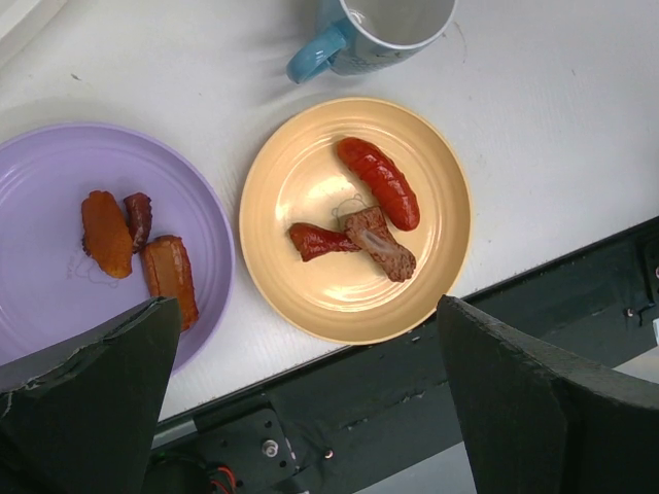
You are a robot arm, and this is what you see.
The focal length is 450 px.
Q1. To fill a windowsill from end to end, which would you need a greater number of, the yellow plate seen at <333, 293> or the red sausage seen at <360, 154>?
A1. the red sausage

Q2. Suppose a drawer is sized exactly for the yellow plate seen at <333, 293>. Could the red sausage go in it?
A2. yes

